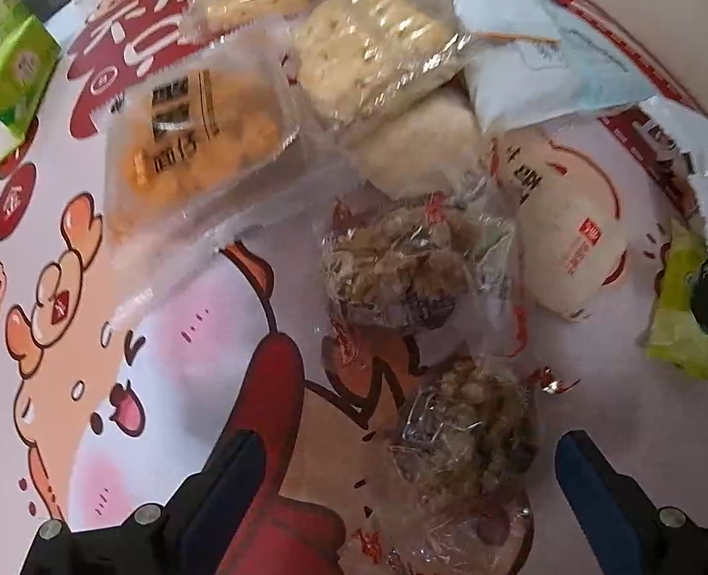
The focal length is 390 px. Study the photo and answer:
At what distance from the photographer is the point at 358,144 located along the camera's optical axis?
14.3 cm

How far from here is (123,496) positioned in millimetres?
130

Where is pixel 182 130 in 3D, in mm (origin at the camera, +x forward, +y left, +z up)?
(125, 64, 58)

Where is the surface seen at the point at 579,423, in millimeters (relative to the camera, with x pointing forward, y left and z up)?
(121, -83, -50)

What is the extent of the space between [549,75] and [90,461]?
25.9 cm

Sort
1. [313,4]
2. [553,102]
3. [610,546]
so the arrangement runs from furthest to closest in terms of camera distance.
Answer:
[313,4] → [553,102] → [610,546]

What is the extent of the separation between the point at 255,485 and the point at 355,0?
0.630ft

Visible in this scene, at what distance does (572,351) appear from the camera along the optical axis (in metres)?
0.130

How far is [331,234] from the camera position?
0.441 ft

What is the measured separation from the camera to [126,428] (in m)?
0.139

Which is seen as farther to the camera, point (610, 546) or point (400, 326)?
point (400, 326)

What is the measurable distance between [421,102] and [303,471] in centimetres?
15.0

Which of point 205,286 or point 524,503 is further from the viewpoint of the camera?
point 205,286

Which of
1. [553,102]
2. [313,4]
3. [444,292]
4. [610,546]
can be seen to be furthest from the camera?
[313,4]

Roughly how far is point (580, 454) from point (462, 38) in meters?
0.144

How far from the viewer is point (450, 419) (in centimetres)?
10.1

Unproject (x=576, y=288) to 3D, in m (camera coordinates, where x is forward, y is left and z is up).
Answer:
(0.124, -0.079, 0.001)

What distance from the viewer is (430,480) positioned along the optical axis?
99mm

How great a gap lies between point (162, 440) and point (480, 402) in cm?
12.3

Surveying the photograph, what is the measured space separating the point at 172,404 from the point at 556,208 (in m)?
0.169

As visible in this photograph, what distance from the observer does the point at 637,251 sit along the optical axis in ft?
0.455

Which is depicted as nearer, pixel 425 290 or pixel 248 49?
pixel 425 290

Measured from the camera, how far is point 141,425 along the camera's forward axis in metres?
0.139
